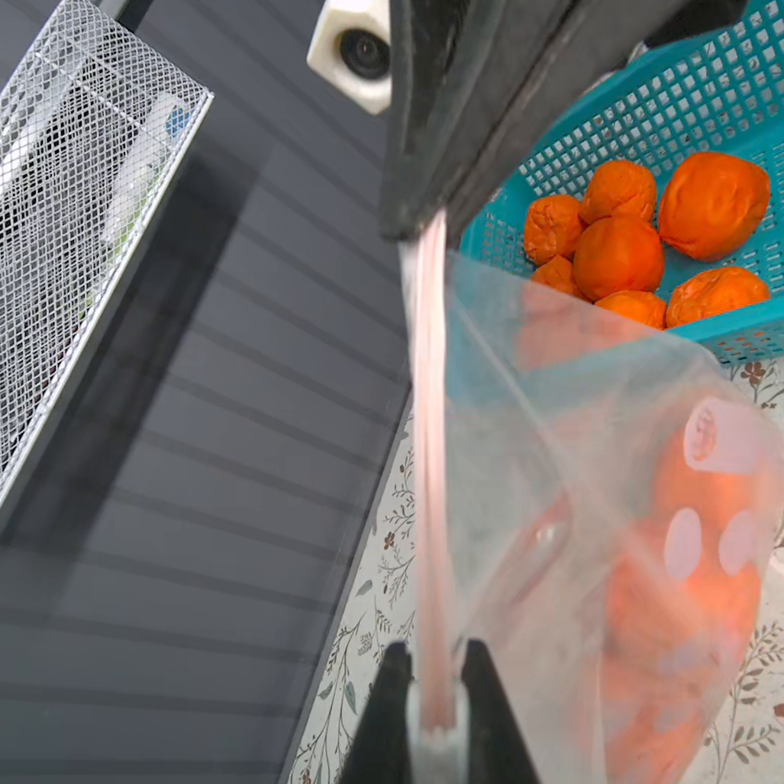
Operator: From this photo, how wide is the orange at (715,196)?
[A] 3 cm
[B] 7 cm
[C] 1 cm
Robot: B
